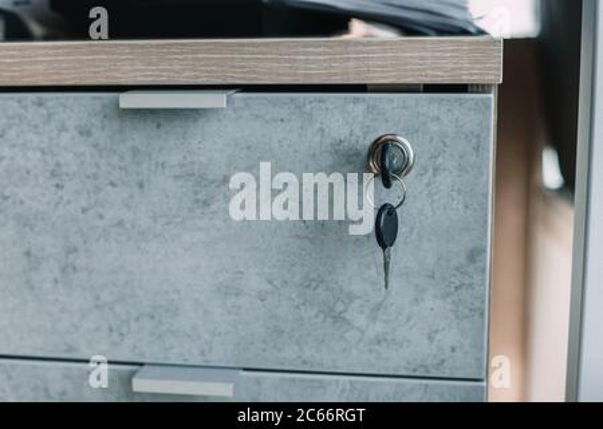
Between the key ring located at x=398, y=181 and the silver handle located at x=174, y=99, what's the distance? Answer in a sentence. A string stretched from the key ring located at x=398, y=181 to the silver handle located at x=174, y=99 would measure 13.6cm.
In this picture, how far from the camera is the key ring? Answer in a sentence. By my estimate, the key ring is 68.4cm from the camera.
checking depth order, pixel x=566, y=97 or pixel x=265, y=174 nearer the camera? Answer in a sentence. Comparing pixel x=566, y=97 with pixel x=265, y=174, the nearer to the camera is pixel x=265, y=174.
What depth would a depth sensor at the camera report for the silver handle located at x=174, y=99? Answer in a sentence. The silver handle located at x=174, y=99 is at a depth of 68.6cm.
what is distance of pixel x=169, y=196 to the camera
Answer in a sentence. The camera depth at pixel x=169, y=196 is 70.9cm.
What depth does the camera see pixel x=217, y=134 at? Answer in a sentence. Pixel x=217, y=134 appears at a camera distance of 69.7cm.
